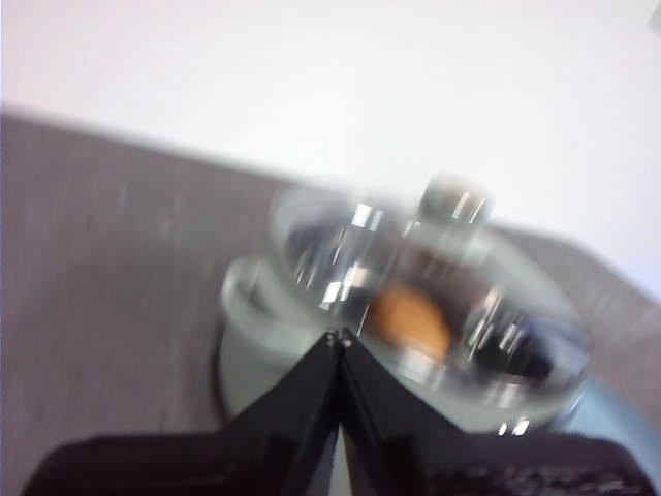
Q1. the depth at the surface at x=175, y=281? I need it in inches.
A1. 18.1 in

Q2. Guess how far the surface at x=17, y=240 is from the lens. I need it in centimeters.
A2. 42.9 cm

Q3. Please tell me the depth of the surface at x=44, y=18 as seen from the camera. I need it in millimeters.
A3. 613 mm

